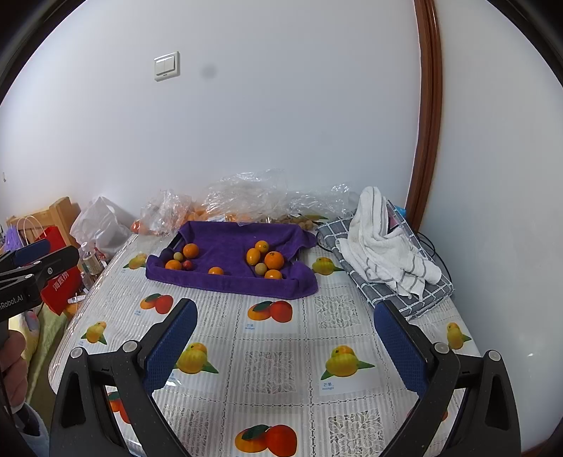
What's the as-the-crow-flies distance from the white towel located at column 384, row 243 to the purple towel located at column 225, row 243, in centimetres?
Looks like 38.8 cm.
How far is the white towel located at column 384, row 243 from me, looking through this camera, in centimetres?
Looks like 40.7 cm.
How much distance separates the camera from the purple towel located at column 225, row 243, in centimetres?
56.1 cm.
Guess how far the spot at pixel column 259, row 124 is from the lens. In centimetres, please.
Estimated at 56.8 cm.
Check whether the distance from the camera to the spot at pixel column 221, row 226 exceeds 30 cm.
Yes
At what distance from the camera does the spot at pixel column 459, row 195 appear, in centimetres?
Somewhere near 44.0 cm.
